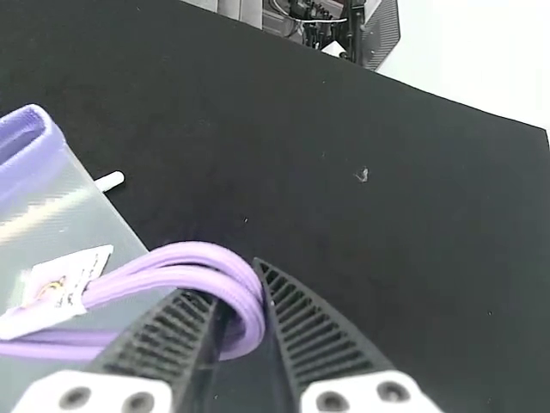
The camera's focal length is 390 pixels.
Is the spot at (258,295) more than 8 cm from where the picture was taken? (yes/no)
Yes.
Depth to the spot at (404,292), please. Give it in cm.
Looks like 39.4 cm.
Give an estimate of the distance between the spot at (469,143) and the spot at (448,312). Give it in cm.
Straight line: 24.1 cm.
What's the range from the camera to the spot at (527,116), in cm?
Around 63.1 cm.
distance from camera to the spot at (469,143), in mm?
Around 519 mm.
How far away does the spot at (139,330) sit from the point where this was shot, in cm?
That's 10.2 cm.
